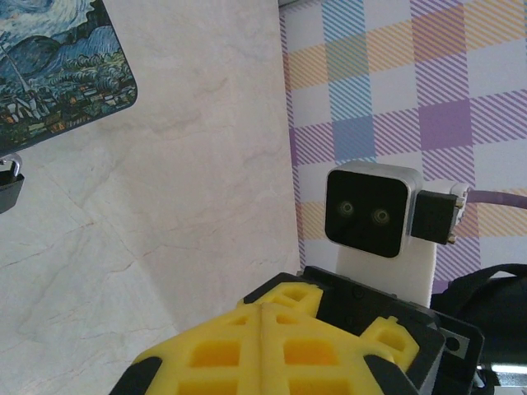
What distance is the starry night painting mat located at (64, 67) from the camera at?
approx. 17.3 centimeters

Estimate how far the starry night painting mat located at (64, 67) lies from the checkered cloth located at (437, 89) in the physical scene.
approx. 65.9 centimeters

